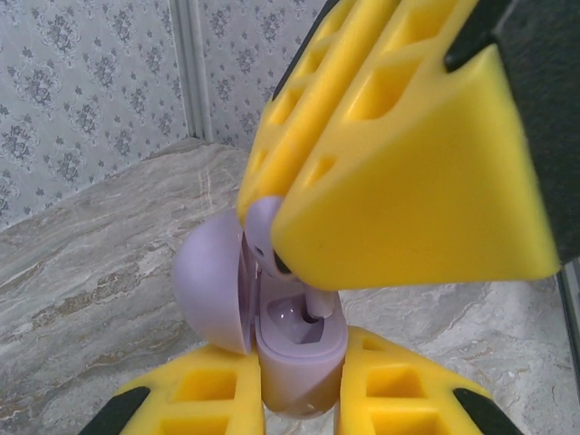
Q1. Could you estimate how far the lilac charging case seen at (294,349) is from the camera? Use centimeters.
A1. about 6.7 centimetres

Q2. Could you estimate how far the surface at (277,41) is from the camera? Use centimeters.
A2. about 66.1 centimetres

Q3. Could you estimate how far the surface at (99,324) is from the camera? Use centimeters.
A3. about 36.9 centimetres

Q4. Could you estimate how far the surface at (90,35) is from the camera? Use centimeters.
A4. about 55.9 centimetres

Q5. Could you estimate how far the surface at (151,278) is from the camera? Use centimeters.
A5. about 42.7 centimetres

